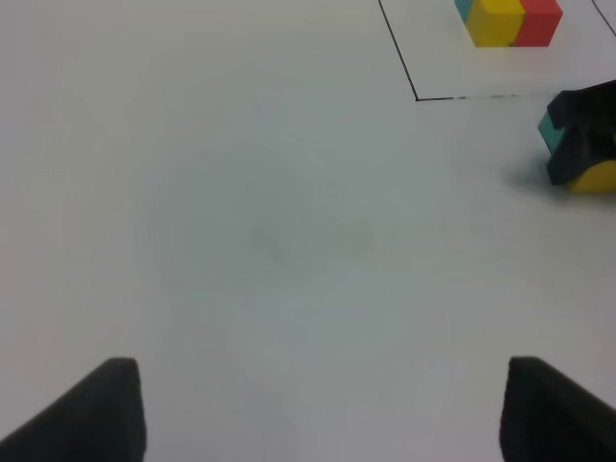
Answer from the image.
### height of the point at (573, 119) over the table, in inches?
2.6 inches

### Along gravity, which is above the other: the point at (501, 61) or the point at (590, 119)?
the point at (590, 119)

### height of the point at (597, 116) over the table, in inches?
2.8 inches

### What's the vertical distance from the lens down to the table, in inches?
13.5 inches

